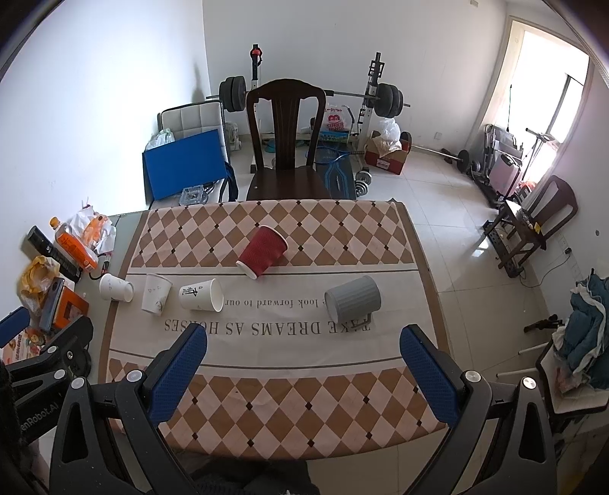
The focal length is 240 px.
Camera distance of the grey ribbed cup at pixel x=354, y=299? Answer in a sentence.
It's 47.3 centimeters away.
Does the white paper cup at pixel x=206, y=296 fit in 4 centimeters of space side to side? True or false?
False.
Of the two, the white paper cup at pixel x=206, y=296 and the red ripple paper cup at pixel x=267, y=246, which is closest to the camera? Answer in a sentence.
It looks like the white paper cup is nearer.
